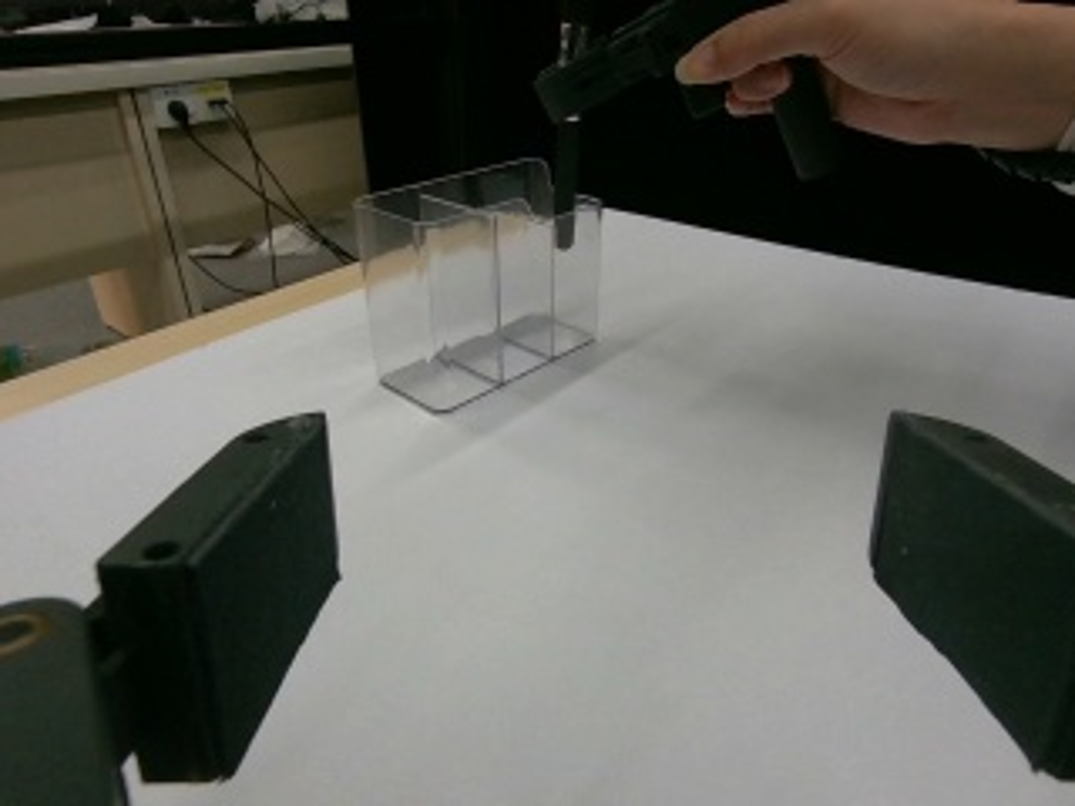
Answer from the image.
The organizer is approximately 132 mm in width.
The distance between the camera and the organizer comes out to 353 mm.
